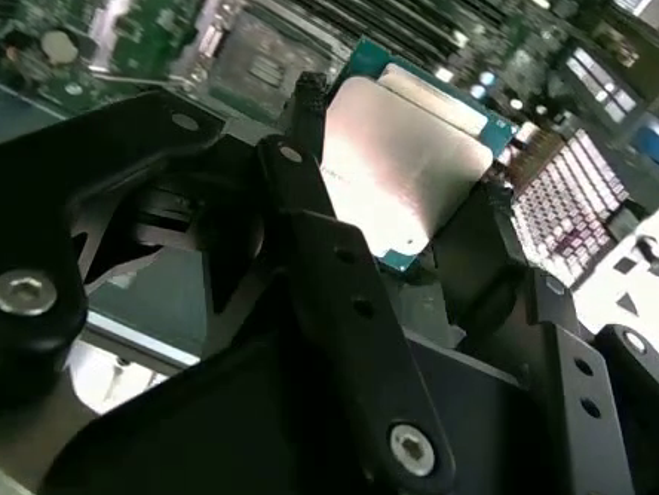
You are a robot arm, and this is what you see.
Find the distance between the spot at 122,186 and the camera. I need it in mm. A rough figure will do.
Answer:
89
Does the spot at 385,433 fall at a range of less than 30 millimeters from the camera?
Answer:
no
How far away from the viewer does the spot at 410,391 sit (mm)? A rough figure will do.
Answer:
70
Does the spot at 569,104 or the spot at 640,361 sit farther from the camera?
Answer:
spot at 569,104
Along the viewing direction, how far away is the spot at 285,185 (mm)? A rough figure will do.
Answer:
99
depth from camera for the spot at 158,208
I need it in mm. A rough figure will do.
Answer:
101
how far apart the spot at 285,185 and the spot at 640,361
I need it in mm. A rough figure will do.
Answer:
69
